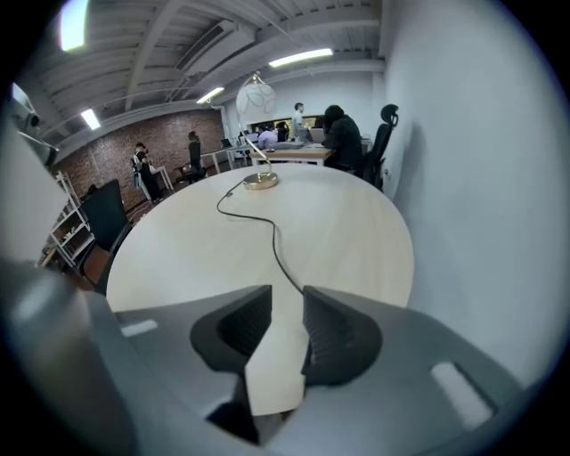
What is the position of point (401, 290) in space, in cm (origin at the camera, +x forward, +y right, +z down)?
(15.7, 17.6, 10.5)

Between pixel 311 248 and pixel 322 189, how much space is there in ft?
0.918

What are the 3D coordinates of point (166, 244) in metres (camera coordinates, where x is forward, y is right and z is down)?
(0.291, -0.328, 0.059)

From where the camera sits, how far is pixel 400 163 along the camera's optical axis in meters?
1.102

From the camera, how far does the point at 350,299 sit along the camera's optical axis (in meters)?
0.078

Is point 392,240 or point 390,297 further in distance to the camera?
point 392,240

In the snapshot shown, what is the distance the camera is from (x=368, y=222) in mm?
294

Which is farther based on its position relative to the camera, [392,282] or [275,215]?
[275,215]

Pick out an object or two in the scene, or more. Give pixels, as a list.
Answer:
- cord (273,239)

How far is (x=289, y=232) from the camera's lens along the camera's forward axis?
29.3 cm

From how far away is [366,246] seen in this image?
9.37 inches

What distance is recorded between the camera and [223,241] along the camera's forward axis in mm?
286

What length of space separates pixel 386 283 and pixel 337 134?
1318 millimetres

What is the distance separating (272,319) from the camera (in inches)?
6.12

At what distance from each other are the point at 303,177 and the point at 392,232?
421 millimetres

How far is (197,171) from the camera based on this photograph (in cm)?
224.3

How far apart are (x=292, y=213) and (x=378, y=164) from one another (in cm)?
124.8

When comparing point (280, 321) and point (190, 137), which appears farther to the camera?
point (190, 137)
